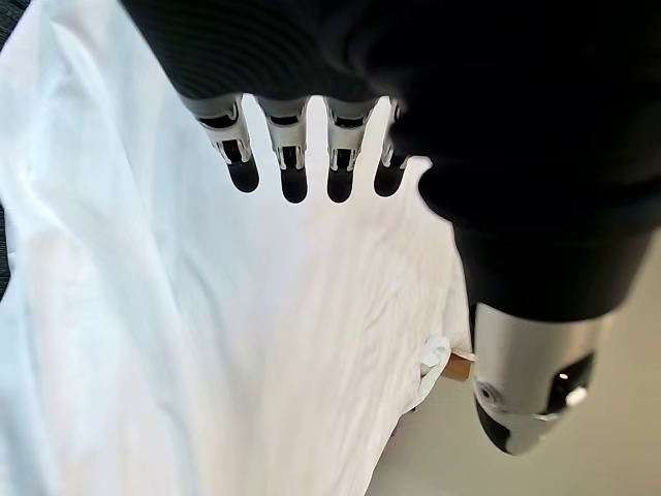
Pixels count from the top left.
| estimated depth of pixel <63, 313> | 22.9 cm |
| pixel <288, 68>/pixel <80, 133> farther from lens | Pixel <80, 133> |
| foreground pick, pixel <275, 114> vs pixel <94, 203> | Pixel <275, 114> |
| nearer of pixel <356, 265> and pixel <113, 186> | Pixel <113, 186> |
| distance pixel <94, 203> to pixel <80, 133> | 5.0 cm |
